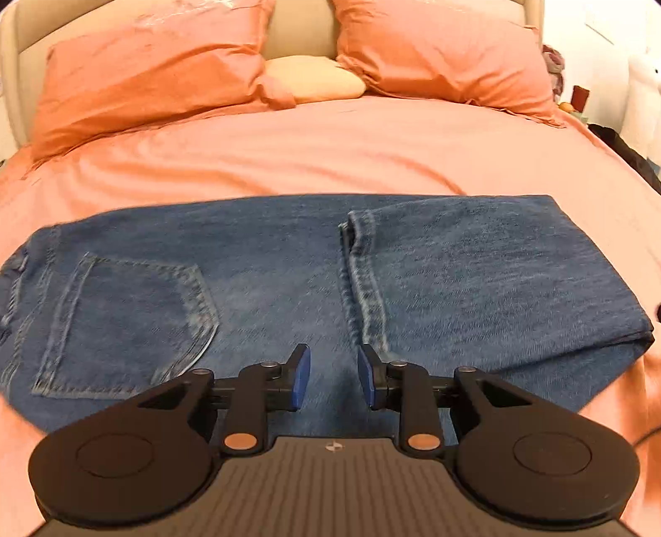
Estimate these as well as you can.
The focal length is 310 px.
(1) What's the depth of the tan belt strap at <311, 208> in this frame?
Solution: No tan belt strap in view
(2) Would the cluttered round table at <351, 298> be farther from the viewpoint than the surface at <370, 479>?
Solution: Not in the image
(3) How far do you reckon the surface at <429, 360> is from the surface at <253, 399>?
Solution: About 12.8 cm
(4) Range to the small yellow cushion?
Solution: About 56.2 cm
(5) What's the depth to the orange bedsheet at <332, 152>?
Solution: About 39.1 cm
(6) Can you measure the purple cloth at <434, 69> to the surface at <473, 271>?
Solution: No purple cloth visible
